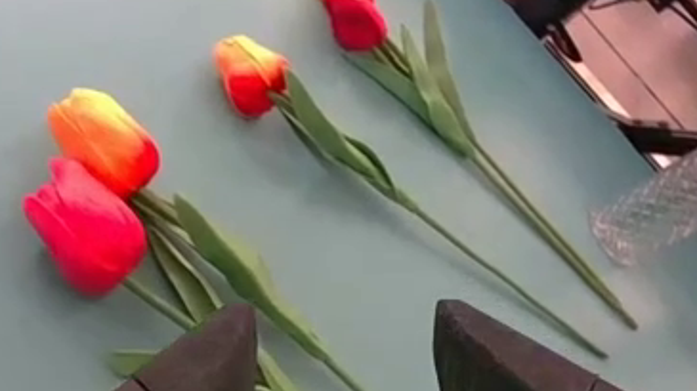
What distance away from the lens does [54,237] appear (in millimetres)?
197

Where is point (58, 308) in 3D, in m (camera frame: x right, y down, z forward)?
(-0.102, 0.039, 0.206)

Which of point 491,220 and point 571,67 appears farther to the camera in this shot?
point 571,67

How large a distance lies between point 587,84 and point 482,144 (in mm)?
249

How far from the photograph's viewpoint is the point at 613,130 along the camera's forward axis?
59.3 cm

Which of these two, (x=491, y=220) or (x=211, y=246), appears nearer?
(x=211, y=246)

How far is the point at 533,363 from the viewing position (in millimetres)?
80

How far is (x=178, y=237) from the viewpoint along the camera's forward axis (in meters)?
0.24

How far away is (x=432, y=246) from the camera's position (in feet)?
1.20

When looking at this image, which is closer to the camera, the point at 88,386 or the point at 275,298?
the point at 88,386

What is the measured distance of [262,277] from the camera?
9.80 inches

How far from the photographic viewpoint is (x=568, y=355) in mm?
396

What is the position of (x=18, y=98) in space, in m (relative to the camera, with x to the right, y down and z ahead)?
(-0.134, -0.040, 0.241)

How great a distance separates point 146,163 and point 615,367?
345mm

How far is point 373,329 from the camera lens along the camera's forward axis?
29.9cm

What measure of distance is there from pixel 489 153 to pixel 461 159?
37mm

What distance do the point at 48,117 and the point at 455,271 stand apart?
0.780 feet
